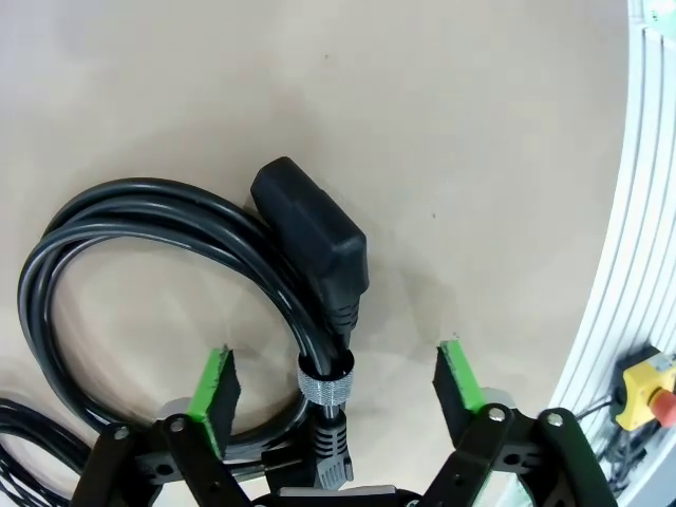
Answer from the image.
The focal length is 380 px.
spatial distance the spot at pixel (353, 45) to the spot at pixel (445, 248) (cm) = 7.9
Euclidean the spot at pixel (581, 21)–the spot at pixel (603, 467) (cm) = 61.6
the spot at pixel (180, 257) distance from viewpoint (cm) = 13.5
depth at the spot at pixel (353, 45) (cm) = 10.9
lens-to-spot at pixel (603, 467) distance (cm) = 42.8
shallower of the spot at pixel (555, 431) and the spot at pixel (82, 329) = spot at pixel (555, 431)
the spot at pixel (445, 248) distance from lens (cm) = 13.9
